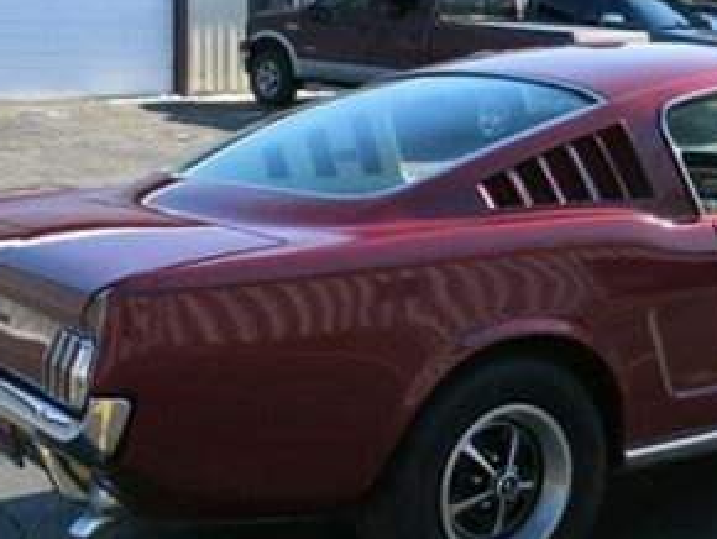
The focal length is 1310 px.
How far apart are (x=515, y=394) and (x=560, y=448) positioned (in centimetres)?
25

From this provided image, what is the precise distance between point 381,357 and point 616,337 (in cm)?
76

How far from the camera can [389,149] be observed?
159 inches

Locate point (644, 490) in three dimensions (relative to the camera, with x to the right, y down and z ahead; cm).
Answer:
(102, 79, 470)

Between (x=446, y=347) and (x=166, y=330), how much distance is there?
2.40 ft

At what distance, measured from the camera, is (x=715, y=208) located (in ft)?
13.5

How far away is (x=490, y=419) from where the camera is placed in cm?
355

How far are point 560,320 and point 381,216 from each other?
564 millimetres

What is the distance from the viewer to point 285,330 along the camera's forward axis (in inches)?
127

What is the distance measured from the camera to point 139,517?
327 cm

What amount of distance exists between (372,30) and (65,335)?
13.7 m

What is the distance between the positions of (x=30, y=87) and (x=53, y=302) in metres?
15.0

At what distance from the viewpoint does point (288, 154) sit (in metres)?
4.32

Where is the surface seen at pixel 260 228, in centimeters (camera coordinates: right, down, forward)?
(-26, -11, 359)

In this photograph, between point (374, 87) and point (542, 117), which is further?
point (374, 87)

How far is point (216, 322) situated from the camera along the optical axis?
10.4 ft

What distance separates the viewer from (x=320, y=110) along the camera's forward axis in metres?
4.67

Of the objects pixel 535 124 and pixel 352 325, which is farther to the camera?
pixel 535 124

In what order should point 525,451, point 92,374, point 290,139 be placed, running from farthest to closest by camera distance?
1. point 290,139
2. point 525,451
3. point 92,374

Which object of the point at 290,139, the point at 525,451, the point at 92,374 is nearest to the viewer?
the point at 92,374

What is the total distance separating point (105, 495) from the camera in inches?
127

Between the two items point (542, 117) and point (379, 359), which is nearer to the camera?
point (379, 359)

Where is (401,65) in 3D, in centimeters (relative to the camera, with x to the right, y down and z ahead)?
(54, -257, 1651)
